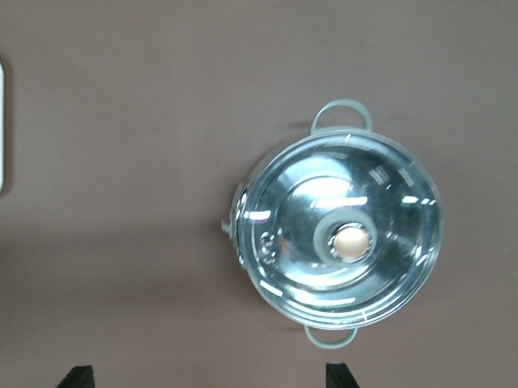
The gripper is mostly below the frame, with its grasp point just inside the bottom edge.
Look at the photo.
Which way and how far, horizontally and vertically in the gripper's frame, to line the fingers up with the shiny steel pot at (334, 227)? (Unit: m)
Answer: 0.12m to the right, 0.03m up
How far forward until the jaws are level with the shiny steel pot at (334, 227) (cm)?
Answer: 27cm
